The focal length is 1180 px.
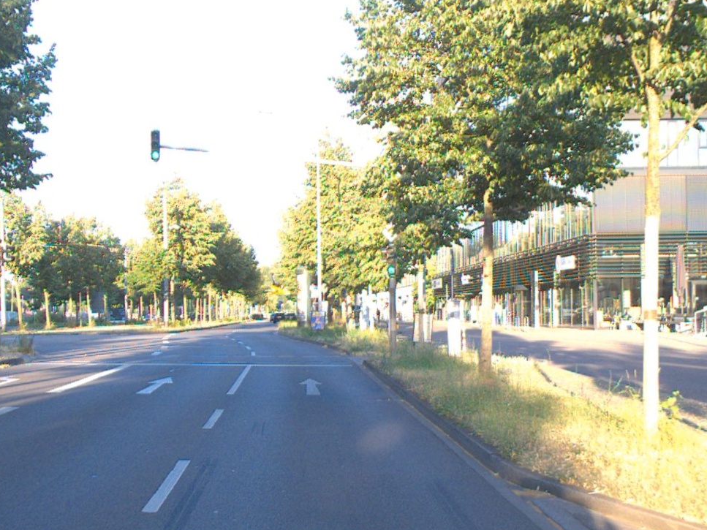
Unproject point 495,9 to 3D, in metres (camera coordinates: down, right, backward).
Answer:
(-2.10, 1.23, -10.32)

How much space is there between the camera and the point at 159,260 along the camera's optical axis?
76244 millimetres

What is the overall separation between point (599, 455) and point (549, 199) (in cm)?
1207

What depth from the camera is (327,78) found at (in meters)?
20.2

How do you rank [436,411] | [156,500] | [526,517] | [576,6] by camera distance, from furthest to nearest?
[436,411] > [576,6] > [156,500] > [526,517]

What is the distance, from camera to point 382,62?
64.3 feet

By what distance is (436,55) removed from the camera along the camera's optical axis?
2027cm

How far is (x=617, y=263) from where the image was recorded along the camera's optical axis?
6468 cm

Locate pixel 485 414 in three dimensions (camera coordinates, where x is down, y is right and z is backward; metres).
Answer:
(1.58, 1.46, -13.08)

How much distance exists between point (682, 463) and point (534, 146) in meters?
9.31

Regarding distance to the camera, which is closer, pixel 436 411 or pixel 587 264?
pixel 436 411

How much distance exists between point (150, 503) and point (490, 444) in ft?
13.3

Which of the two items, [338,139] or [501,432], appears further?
[338,139]

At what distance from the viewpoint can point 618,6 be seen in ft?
32.9

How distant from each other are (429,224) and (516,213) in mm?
6539

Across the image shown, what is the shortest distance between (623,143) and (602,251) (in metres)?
44.9

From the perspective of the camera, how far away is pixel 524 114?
62.9ft

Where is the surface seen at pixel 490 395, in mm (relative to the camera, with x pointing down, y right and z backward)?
(1792, 1983, -17079)

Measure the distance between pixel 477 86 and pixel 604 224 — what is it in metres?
46.3

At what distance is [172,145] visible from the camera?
1354 inches

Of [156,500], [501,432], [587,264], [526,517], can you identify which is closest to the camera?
[526,517]

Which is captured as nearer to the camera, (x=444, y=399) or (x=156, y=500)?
(x=156, y=500)

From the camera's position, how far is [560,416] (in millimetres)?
13700
